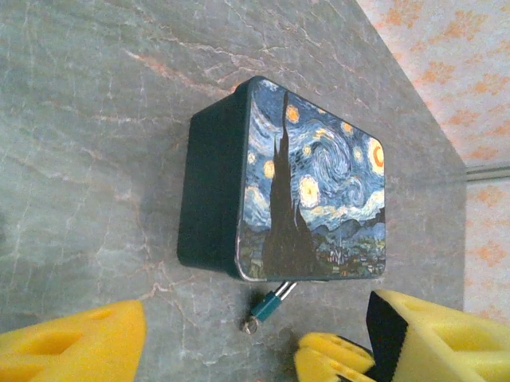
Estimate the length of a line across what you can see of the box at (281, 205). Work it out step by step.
True size: about 12.7 cm
Opposite edges: (281, 86), (281, 280)
Size in the image = 280 - 86 = 194 px
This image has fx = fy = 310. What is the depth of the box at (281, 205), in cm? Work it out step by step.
Depth = focal length * true size / size in the image = 310 * 12.7 / 194 = 20.3 cm
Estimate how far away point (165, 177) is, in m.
0.23
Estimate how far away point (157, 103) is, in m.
0.23
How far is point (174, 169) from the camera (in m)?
0.24
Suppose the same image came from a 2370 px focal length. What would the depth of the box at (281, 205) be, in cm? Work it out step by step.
Depth = focal length * true size / size in the image = 2370 * 12.7 / 194 = 155.1 cm
